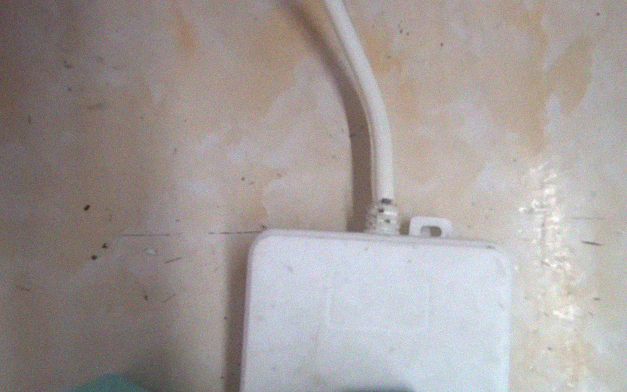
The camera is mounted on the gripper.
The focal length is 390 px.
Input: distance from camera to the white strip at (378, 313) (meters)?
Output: It's 0.10 meters away.
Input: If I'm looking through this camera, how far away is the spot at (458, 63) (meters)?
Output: Its depth is about 0.15 meters.
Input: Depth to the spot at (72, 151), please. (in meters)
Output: About 0.16 meters.
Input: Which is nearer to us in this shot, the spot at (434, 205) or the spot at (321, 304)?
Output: Going with the spot at (321, 304).
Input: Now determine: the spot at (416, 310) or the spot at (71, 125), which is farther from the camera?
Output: That's the spot at (71, 125).
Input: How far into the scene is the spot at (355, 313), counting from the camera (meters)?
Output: The camera is 0.10 meters from the spot at (355, 313).
